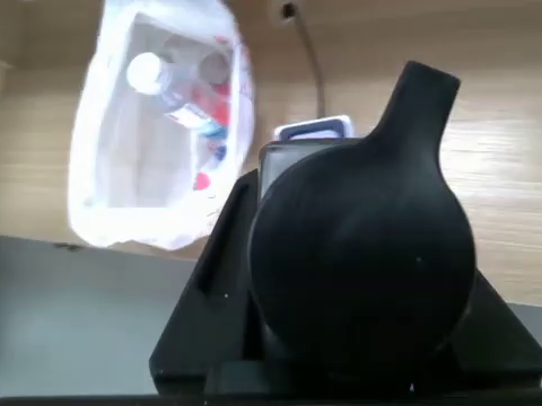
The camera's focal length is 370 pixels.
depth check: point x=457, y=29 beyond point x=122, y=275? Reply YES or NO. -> NO.
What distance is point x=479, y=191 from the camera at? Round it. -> 43 centimetres.
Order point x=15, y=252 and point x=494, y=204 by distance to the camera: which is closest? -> Point x=494, y=204.
